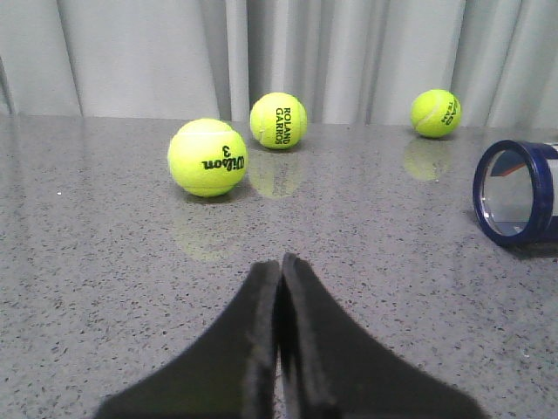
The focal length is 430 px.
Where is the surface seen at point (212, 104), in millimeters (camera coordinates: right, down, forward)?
(-101, -129, 642)

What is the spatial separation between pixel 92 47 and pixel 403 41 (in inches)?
17.29

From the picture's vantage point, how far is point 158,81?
61.8cm

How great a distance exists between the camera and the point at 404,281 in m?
0.28

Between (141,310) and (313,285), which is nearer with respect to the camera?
(313,285)

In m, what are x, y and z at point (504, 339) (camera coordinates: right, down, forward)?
(0.119, 0.079, 0.229)

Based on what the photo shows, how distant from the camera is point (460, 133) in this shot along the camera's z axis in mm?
631

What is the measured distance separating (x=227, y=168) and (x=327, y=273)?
0.13 m

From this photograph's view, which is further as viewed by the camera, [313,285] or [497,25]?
[497,25]

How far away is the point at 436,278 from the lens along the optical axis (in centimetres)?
28.0

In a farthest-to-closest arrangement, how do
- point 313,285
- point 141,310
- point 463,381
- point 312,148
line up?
point 312,148 > point 141,310 > point 463,381 > point 313,285

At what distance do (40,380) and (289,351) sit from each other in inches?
6.14

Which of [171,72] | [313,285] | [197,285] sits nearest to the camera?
[313,285]

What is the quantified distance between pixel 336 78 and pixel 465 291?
1.437 feet

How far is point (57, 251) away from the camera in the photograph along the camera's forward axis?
11.49 inches

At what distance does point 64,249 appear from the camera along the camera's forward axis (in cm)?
29.5

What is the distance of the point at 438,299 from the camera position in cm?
25.8

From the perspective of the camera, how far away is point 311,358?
0.07 meters

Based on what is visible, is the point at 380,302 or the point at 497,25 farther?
the point at 497,25

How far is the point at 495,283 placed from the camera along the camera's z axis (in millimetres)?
277

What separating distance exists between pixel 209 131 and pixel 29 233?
0.15m

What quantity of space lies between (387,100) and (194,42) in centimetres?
29.9

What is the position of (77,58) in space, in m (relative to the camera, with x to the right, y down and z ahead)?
(-0.282, -0.183, 0.601)
